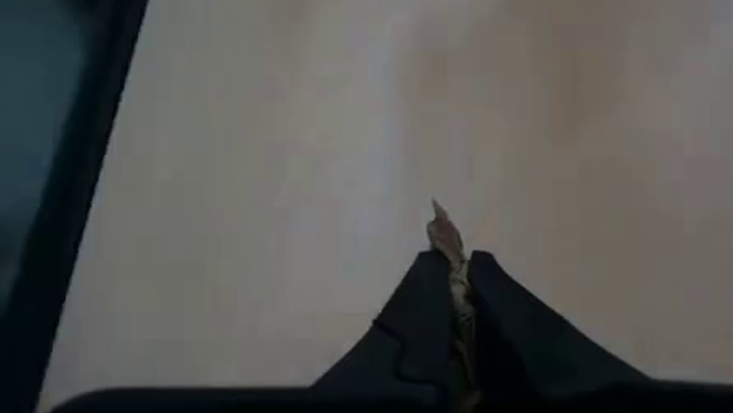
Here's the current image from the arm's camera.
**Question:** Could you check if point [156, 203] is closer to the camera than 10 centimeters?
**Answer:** no

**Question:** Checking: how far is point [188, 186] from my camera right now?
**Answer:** It's about 20.5 centimeters away.

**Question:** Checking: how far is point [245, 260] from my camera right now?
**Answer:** The camera is 19.1 centimeters from point [245, 260].

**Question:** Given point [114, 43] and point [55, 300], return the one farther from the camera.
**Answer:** Point [114, 43] is deeper.

